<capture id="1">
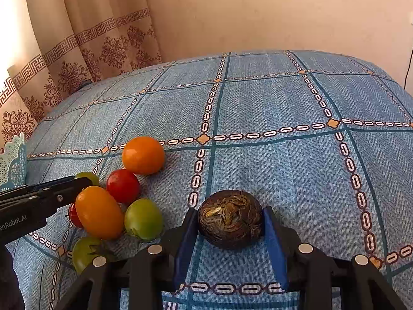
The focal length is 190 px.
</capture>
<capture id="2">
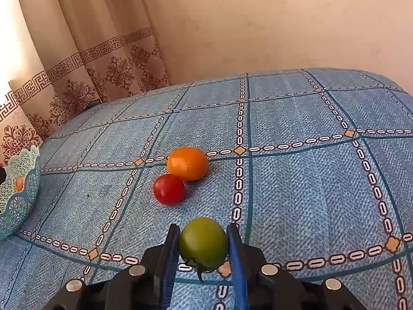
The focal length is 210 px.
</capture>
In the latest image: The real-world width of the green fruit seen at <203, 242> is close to 28mm.
